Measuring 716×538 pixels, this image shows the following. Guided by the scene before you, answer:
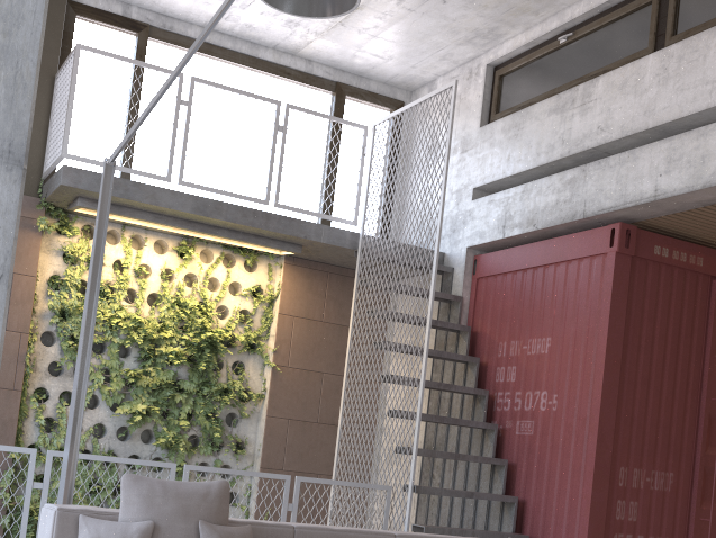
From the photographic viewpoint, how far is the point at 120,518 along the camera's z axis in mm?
4496

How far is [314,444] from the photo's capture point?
378 inches

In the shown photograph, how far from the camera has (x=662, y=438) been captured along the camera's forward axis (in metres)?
7.71

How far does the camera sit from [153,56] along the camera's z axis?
31.3 feet

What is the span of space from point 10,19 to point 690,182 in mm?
5964

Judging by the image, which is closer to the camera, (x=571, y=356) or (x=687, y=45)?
(x=687, y=45)

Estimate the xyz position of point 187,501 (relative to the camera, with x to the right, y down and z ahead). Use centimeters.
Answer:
(-82, 110, 459)

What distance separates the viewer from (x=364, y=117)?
10567mm

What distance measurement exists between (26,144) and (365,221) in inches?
288

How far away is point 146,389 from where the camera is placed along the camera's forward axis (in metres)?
9.00

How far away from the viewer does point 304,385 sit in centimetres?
963

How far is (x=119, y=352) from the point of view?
9.18m

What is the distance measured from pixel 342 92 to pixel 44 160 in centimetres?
319

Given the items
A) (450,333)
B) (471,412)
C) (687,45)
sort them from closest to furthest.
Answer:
(687,45) < (471,412) < (450,333)

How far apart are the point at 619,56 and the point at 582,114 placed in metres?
0.50

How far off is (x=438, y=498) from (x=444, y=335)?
153cm

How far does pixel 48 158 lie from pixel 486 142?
3926 mm

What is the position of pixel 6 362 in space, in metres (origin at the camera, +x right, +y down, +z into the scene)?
(-3.04, 0.80, 8.38)

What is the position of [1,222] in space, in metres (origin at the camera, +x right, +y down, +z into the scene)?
(-0.61, -0.08, 1.70)

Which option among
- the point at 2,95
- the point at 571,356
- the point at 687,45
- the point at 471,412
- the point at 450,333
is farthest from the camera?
the point at 450,333

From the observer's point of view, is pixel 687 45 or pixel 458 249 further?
pixel 458 249

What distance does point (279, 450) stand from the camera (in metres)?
9.42

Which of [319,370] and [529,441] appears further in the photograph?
[319,370]
